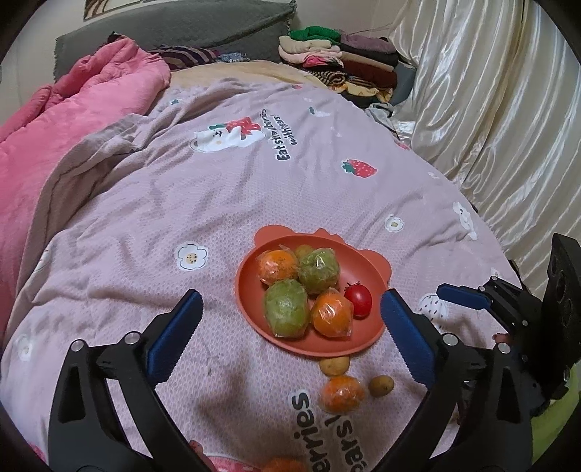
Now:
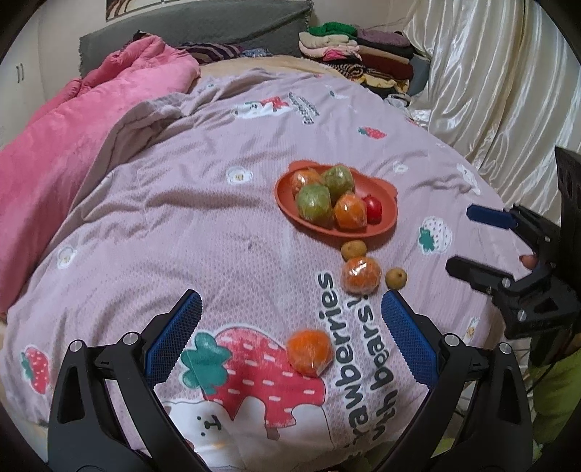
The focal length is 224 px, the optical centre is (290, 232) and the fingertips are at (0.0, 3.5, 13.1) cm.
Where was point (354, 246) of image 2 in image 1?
[336, 365]
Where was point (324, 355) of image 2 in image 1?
out of view
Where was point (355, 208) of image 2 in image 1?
[339, 319]
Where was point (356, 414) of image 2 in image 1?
out of view
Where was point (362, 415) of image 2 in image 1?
out of view
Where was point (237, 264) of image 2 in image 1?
[198, 393]
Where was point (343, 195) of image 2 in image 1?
[324, 295]
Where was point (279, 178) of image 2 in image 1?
[242, 259]
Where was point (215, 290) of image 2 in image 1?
[178, 424]
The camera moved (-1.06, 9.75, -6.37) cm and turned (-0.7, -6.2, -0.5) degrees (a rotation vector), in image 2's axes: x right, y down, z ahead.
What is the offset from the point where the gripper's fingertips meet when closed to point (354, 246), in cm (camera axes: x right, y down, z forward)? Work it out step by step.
Same point in image 1: (336, 365)
Lens distortion: too large to triangulate
Depth by eye ≈ 22.6 cm
Right of the camera ≈ 6.7 cm
Down from the camera ≈ 1.5 cm
From the fingertips = (right, down, depth) - fingertips = (6.7, 1.5, 22.6) - (0.0, 3.5, 13.1) = (6.7, -2.0, 9.5) cm
Between the fingers? no
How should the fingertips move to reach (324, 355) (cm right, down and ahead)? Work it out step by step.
Same point in image 1: out of view, so can't triangulate
Depth by eye ≈ 14.5 cm
Right of the camera ≈ 2.5 cm
Down from the camera ≈ 9.0 cm
From the fingertips = (right, down, depth) - fingertips = (2.5, 9.0, 14.5) - (0.0, 3.5, 13.1) = (2.5, 5.5, 1.4) cm
Between the fingers? no
